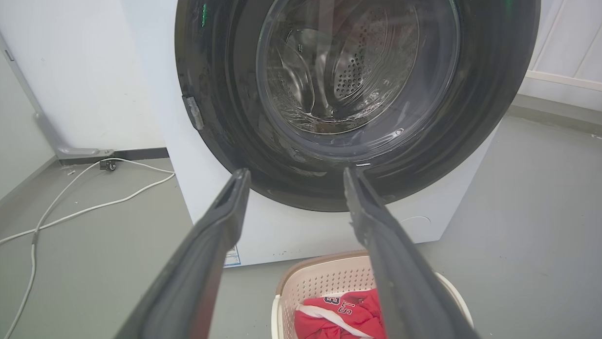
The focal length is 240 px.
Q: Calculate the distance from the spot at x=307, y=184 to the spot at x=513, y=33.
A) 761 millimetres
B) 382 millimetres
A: B) 382 millimetres
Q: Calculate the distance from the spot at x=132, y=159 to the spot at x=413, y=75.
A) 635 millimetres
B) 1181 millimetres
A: B) 1181 millimetres
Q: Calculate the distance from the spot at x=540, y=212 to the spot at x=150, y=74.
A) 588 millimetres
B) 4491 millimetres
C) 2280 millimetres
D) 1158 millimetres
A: D) 1158 millimetres
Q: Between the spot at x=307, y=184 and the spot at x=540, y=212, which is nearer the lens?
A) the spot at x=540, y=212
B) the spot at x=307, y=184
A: B) the spot at x=307, y=184
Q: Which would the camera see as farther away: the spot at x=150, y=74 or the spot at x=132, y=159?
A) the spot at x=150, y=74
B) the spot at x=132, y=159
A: B) the spot at x=132, y=159
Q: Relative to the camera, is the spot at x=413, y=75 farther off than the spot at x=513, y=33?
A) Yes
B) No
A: A) Yes
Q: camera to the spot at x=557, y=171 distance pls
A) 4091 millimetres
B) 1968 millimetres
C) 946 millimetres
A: C) 946 millimetres
